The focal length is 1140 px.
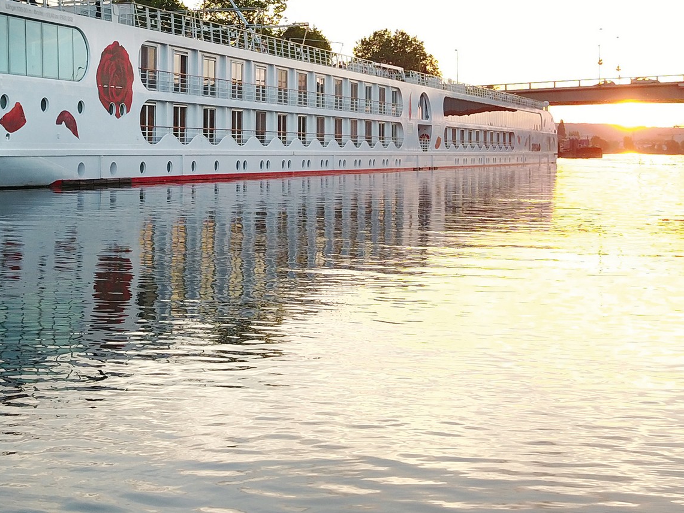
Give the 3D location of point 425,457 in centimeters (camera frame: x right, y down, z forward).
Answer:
(60, 148, 893)

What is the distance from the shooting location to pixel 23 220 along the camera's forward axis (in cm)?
2996

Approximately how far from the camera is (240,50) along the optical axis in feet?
215

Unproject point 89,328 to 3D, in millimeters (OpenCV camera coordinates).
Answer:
(-3113, 894, 14015)

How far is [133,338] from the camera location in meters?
13.4

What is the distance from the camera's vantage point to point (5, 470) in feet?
26.3

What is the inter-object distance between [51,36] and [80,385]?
3724cm

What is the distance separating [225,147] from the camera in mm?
64231

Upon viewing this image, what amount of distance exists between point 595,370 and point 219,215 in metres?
23.4

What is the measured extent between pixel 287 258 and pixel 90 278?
209 inches

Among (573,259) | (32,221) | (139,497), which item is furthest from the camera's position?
(32,221)

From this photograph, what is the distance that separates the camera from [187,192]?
4946 cm

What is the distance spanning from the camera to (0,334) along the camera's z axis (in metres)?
13.3

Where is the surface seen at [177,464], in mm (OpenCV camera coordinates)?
(-1200, 1497, 8403)

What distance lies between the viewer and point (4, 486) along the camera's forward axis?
7.66 m

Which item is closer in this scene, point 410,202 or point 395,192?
point 410,202

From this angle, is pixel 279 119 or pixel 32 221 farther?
pixel 279 119

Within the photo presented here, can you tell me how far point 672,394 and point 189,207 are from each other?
2830 centimetres

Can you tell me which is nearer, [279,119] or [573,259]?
[573,259]

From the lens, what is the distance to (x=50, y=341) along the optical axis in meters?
13.0

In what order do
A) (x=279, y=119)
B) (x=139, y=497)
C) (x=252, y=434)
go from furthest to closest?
(x=279, y=119)
(x=252, y=434)
(x=139, y=497)

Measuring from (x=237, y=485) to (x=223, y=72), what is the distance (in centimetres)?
5759

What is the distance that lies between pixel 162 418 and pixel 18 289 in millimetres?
8136
